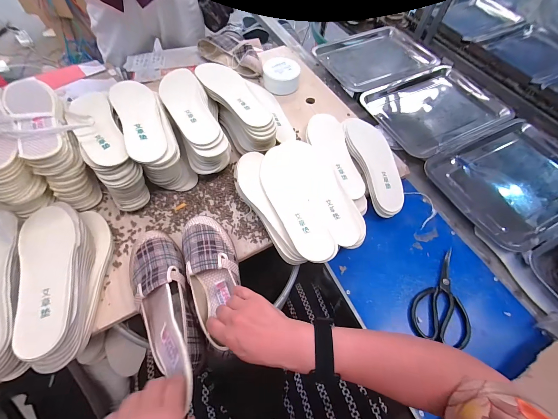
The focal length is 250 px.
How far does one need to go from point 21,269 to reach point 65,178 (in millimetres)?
160

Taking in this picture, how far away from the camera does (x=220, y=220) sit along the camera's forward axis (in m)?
0.52

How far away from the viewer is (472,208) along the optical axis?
0.58m

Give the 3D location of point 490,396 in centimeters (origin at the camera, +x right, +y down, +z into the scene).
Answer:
(19.0, 16.7, 22.4)

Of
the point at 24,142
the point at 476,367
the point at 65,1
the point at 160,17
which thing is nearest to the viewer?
the point at 476,367

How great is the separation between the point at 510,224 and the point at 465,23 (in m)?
0.96

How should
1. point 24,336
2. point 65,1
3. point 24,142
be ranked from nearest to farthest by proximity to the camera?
point 24,336 < point 24,142 < point 65,1

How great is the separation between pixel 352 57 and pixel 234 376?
1125mm

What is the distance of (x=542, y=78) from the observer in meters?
0.81

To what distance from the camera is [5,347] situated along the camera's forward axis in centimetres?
33.6

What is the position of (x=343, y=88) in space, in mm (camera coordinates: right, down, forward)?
(208, -391, 806)

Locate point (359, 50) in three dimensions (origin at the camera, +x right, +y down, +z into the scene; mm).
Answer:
(288, -569, 896)

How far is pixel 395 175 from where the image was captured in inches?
21.95

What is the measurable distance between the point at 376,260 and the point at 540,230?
0.36 metres

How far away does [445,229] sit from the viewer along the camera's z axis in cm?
56.5

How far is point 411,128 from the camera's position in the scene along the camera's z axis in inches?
27.57

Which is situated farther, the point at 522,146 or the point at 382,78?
the point at 382,78

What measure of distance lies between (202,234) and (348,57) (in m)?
0.81

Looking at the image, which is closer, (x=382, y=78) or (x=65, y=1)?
(x=382, y=78)

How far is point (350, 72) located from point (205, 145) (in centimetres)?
60.1

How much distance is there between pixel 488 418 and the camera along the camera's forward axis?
0.688ft

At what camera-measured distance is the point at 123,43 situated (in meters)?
0.81

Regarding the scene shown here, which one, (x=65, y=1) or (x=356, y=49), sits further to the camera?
(x=65, y=1)
